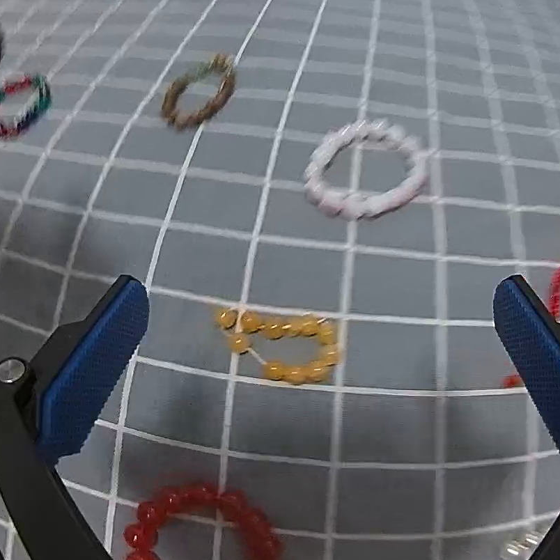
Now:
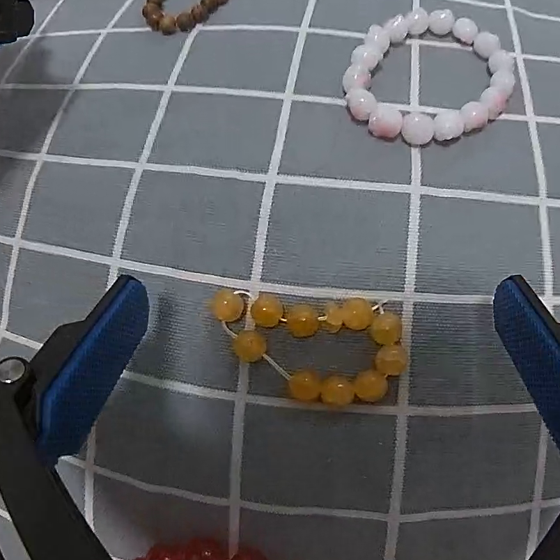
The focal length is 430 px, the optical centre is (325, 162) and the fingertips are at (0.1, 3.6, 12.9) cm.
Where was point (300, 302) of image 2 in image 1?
[272, 316]
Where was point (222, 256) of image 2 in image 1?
[221, 286]
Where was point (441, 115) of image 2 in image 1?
[371, 198]
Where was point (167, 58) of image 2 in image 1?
[180, 149]
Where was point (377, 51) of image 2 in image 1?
[330, 152]
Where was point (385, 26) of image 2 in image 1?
[337, 132]
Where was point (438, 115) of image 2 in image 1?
[369, 197]
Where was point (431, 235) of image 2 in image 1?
[360, 276]
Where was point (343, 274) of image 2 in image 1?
[301, 299]
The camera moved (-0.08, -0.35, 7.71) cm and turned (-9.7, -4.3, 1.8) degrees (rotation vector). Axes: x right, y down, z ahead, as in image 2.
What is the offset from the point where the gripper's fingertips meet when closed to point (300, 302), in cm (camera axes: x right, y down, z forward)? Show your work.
In image 1: (272, 316)
Lens distortion: too large to triangulate
Depth ≈ 12.9 cm
Right of the camera ≈ -0.8 cm
Down from the camera ≈ 4.4 cm
From the fingertips = (right, down, depth) − fingertips = (-0.8, 4.4, 12.9) − (0.1, 3.6, 12.9) = (-0.9, 0.8, 0.0) cm
Between the fingers? yes
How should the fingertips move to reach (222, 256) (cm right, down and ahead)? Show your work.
In image 1: (221, 286)
Lens distortion: too large to triangulate
Depth ≈ 13.5 cm
Right of the camera ≈ -3.4 cm
Down from the camera ≈ 3.1 cm
From the fingertips = (right, down, depth) − fingertips = (-3.4, 3.1, 13.5) − (0.1, 3.6, 12.9) = (-3.5, -0.5, 0.6) cm
Between the fingers? maybe
